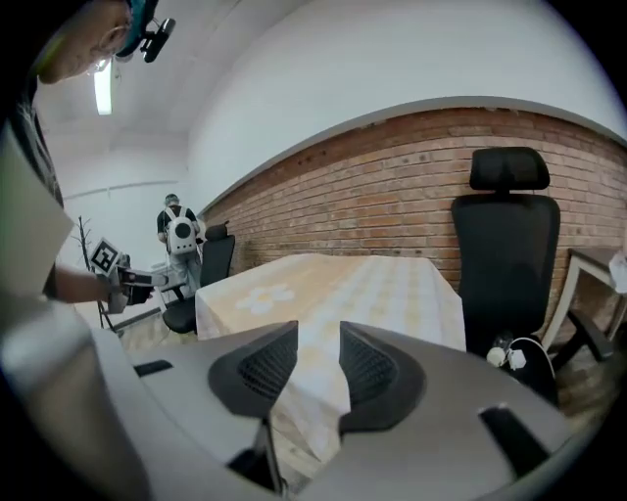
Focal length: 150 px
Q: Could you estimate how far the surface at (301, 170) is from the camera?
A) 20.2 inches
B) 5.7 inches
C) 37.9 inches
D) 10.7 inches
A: C
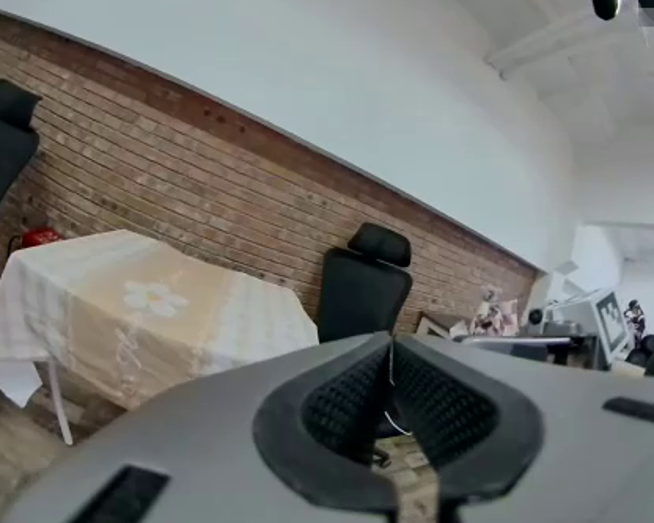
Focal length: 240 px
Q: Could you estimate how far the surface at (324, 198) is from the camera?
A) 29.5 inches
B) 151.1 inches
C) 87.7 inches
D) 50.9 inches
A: D
